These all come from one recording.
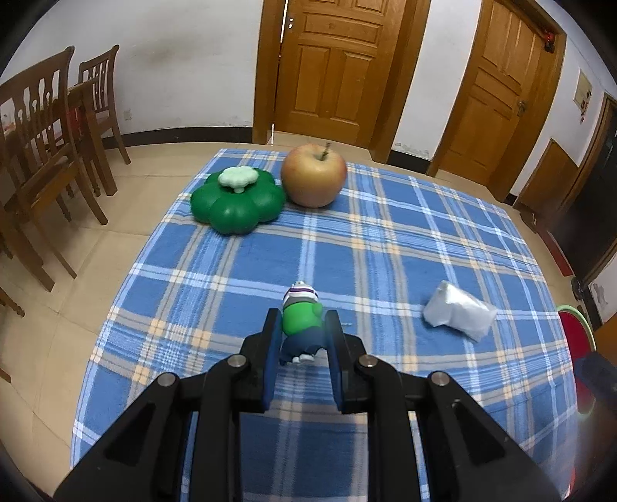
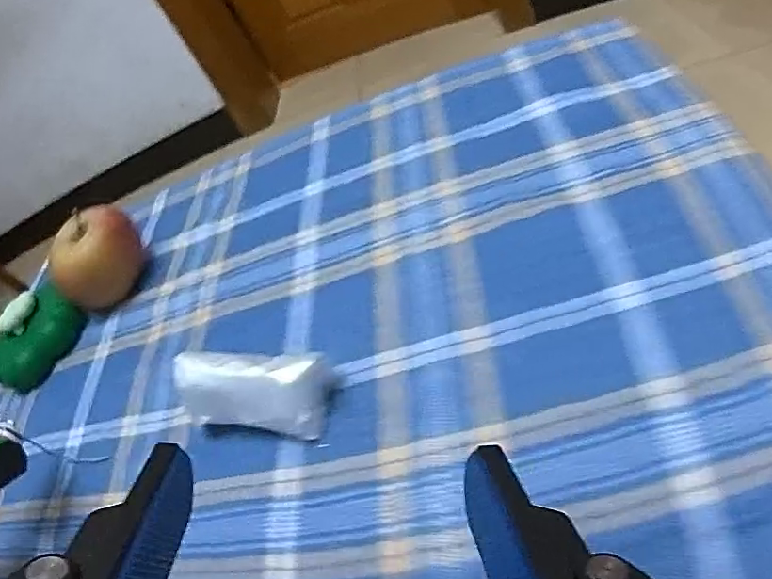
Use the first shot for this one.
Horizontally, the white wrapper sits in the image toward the right.
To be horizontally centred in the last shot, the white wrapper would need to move right.
